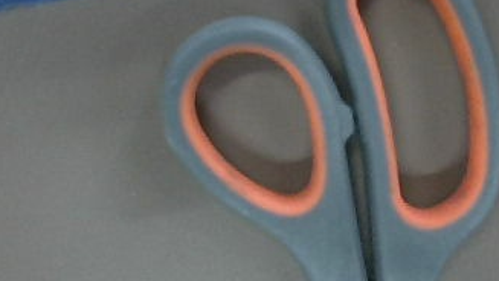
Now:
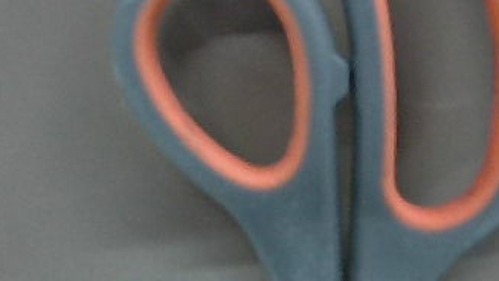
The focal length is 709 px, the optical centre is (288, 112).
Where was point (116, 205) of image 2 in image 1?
[137, 279]
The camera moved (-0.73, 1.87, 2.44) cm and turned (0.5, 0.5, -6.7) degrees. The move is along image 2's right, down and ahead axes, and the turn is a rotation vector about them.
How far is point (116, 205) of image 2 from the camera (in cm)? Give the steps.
Match in image 1: (137, 279)
Lens distortion: small
Corrected for the turn = (137, 279) rotated by (-0.5, -0.5, 6.7) degrees = (111, 267)
Disparity in y = 267 - 205 = 62 px
Pixels from centre = 267 - 112 = 155 px
Depth = (focal length * move down - pixels from centre * move ahead) / disparity = (709 * 1.87 - 155 * 2.44) / 62 = (1325.83 - 378.2) / 62 = 947.63 / 62 = 15.3 cm
